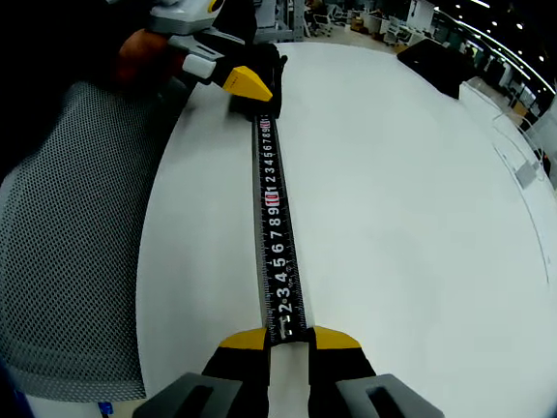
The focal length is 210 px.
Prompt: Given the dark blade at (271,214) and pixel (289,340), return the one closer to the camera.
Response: pixel (289,340)

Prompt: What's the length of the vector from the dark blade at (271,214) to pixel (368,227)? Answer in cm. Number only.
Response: 7.8

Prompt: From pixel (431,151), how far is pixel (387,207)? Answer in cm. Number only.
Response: 12.9

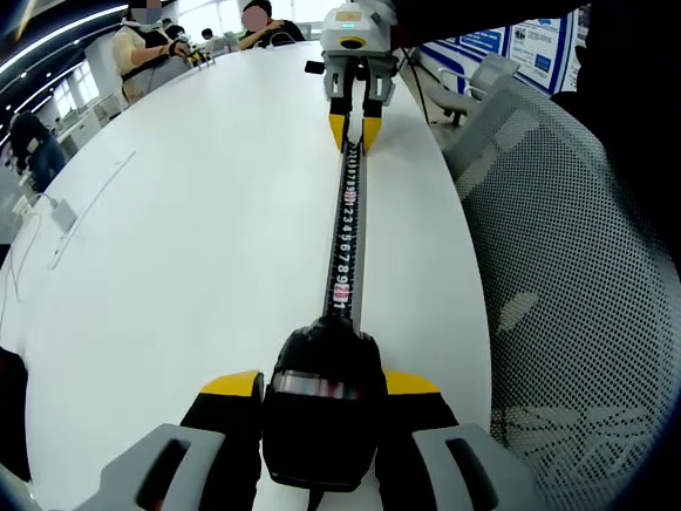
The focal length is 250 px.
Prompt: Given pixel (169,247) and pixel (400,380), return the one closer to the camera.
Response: pixel (400,380)

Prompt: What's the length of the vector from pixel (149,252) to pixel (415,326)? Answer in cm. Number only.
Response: 26.9

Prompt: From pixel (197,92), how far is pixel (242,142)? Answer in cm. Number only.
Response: 52.0

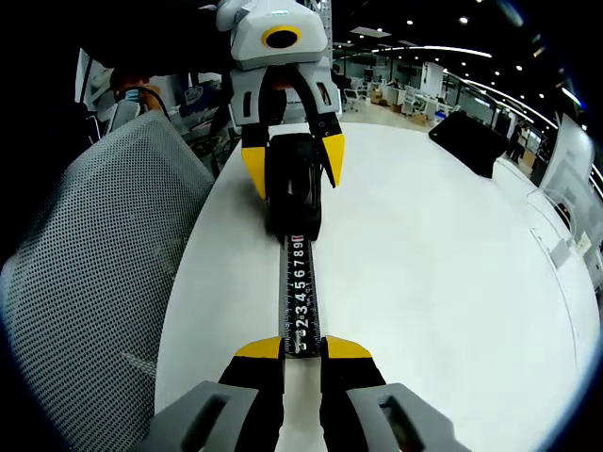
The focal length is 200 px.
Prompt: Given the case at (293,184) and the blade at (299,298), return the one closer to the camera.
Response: blade

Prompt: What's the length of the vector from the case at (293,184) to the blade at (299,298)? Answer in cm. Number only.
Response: 8.7

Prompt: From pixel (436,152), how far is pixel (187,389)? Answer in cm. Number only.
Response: 58.1

